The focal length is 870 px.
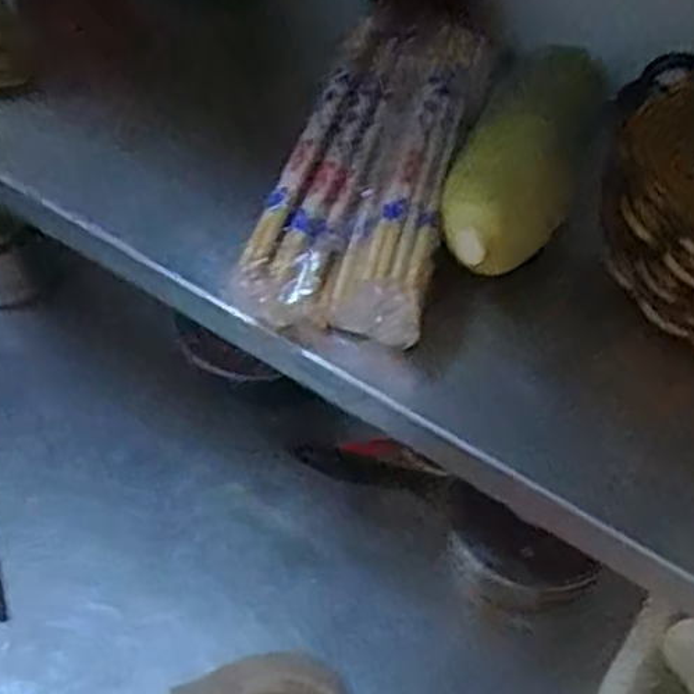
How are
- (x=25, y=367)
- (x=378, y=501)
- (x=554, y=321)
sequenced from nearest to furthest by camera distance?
(x=554, y=321) < (x=378, y=501) < (x=25, y=367)

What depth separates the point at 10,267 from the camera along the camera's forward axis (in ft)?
3.043

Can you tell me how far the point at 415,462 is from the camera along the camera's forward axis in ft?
2.704

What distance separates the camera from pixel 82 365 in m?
0.906

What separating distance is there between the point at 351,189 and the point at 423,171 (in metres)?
0.041

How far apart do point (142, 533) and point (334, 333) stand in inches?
17.37

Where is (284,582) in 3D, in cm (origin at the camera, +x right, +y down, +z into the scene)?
(-5.8, 21.8, 79.8)

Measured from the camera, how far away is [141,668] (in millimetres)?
755

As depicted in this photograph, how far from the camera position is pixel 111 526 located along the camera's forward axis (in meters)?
0.834

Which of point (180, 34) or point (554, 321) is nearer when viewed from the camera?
point (554, 321)

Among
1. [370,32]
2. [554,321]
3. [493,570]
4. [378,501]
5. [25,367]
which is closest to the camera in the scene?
[554,321]

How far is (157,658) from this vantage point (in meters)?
0.758

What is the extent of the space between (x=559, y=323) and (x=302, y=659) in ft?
1.407

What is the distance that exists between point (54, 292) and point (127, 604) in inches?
13.16

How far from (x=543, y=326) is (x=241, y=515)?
45.7 cm

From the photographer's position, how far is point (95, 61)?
827 mm

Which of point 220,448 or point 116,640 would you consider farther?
point 220,448

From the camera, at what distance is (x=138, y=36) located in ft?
2.633

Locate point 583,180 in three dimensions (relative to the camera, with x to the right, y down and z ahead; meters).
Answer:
(0.130, -0.091, 0.482)

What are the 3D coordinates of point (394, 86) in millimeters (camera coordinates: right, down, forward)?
(29, -153, 536)

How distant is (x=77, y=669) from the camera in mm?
754

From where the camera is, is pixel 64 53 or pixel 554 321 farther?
pixel 64 53

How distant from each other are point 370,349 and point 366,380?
0.66 inches
